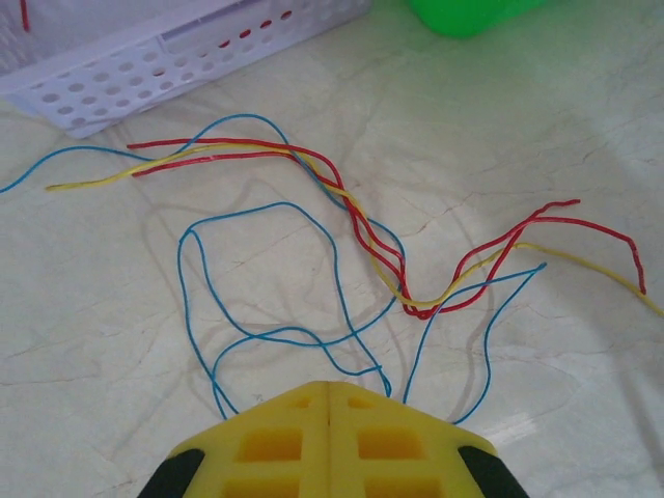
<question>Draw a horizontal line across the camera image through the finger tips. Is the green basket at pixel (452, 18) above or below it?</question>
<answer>In the camera image, the green basket at pixel (452, 18) is above the finger tips.</answer>
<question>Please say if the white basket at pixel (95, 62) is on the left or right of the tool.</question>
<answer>Looks like left.</answer>
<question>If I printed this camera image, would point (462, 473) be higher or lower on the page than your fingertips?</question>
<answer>Point (462, 473) is lower in the camera image.</answer>
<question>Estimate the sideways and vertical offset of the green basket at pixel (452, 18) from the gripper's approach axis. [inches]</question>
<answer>It's 3 inches right and 4 inches up.</answer>
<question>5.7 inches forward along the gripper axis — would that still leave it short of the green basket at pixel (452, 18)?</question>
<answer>yes</answer>
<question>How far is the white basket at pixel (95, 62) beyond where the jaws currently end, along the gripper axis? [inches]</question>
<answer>About 7 inches along the axis.</answer>
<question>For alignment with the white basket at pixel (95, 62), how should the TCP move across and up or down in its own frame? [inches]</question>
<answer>It's 5 inches left and 3 inches up.</answer>
